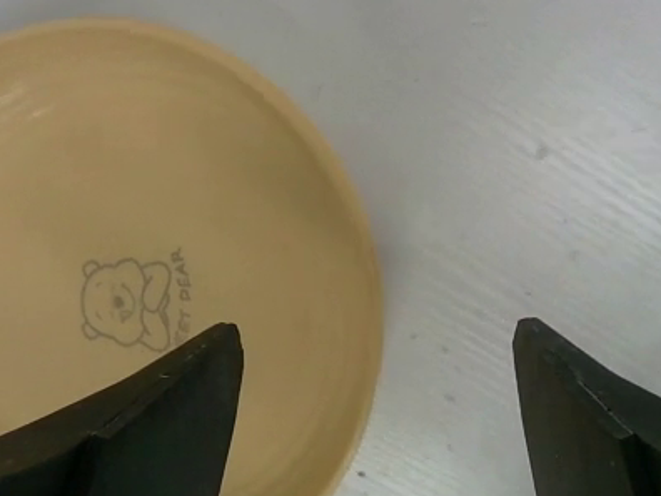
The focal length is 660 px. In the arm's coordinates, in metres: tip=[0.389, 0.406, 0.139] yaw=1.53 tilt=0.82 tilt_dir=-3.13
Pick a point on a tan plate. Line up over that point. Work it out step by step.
Tan plate: at (94, 189)
Spot straight below the gripper: (403, 282)
Gap right in the image ≈ -0.116 m
Gap up in the image ≈ 0.036 m
Image right, in the arm's axes = (cos(yaw), sin(yaw)) = (cos(1.53), sin(1.53)) = (0.041, 0.999)
Image up, in the arm's axes = (-sin(yaw), cos(yaw)) = (-0.999, 0.041)
Move = gap right × image right + gap up × image up = -0.116 × (0.041, 0.999) + 0.036 × (-0.999, 0.041) = (-0.041, -0.114) m
Target = tip + move = (0.389, 0.406) + (-0.041, -0.114) = (0.348, 0.292) m
Distance to move = √((-0.041)² + (-0.114)²) = 0.121 m
Lined up to begin with (within 0.02 m)? 0.121 ≥ 0.02, so no
